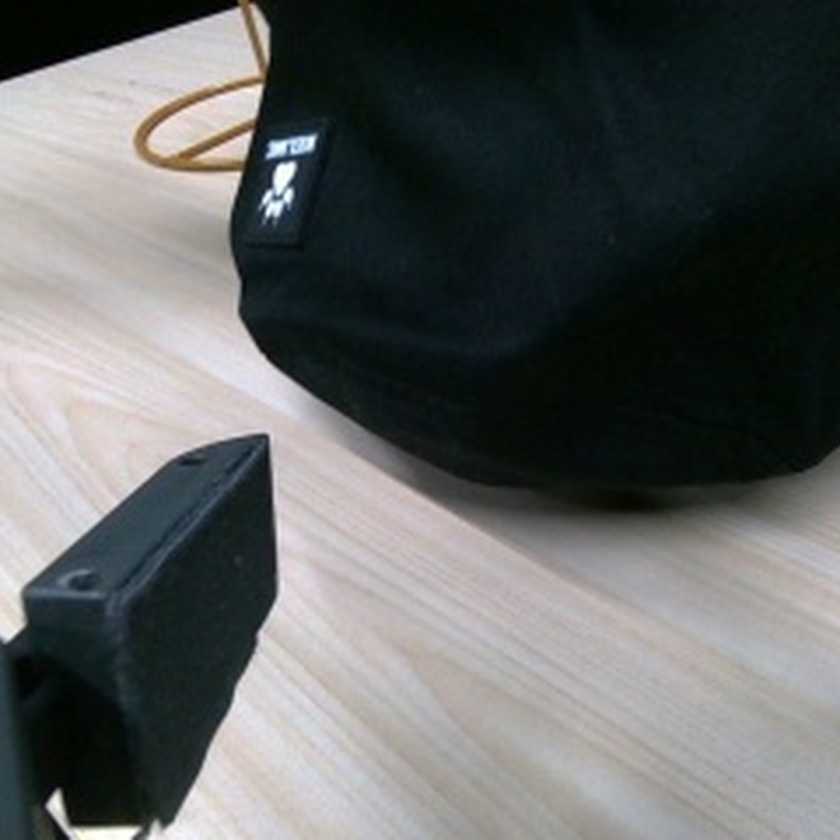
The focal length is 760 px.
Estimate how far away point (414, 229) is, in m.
0.152
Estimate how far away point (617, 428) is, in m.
0.155
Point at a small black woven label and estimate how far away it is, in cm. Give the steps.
Pixel: (292, 162)
Edges: (274, 244), (292, 126)
Size in the image = √((292 - 274)² + (244 - 126)²) = 119 px
Physical size ≈ 2.9 cm
Distance from the camera = focal length · physical size / size in the image = 760 · 2.9 / 119 = 18.5 cm
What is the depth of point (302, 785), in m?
0.147
